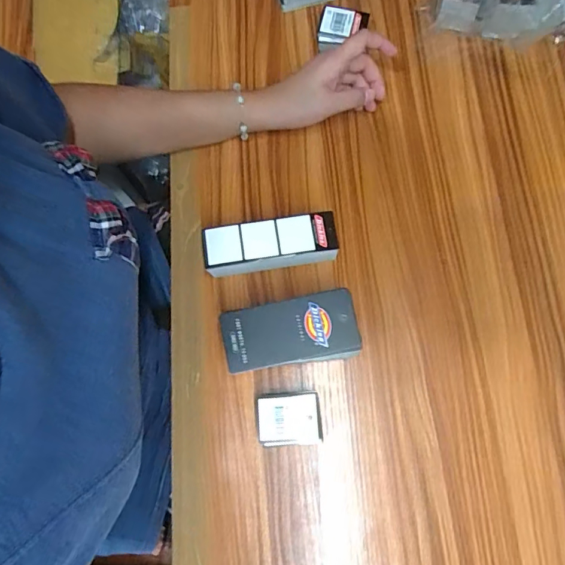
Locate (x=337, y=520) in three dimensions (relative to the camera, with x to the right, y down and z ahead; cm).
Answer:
(4.8, 20.7, 38.6)

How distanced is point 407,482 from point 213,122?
381 millimetres

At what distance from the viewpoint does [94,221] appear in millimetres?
266

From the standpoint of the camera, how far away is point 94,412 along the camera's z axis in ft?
0.864

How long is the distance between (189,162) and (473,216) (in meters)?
0.304

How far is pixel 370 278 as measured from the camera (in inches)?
17.31

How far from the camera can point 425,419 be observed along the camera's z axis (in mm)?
407

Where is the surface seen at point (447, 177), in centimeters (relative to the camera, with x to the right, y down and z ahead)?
(17.5, -11.2, 46.9)

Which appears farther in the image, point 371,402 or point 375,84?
point 375,84

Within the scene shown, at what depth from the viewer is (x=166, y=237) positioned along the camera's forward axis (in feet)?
1.787

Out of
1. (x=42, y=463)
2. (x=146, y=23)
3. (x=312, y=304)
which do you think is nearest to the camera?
(x=42, y=463)

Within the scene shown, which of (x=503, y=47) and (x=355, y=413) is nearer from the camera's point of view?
(x=355, y=413)

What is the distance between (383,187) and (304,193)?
0.275 ft

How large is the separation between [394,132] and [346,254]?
14.9 cm

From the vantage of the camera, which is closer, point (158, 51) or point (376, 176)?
point (376, 176)

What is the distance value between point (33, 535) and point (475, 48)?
57.5 centimetres

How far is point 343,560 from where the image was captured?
0.379 m

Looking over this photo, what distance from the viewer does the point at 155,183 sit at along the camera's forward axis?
2.309ft

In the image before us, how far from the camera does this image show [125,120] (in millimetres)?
408

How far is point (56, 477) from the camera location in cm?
22.9

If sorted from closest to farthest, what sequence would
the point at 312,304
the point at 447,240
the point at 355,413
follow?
the point at 312,304
the point at 355,413
the point at 447,240

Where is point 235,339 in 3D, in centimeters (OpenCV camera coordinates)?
(-3.8, 4.6, 35.7)

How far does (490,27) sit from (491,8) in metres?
0.024
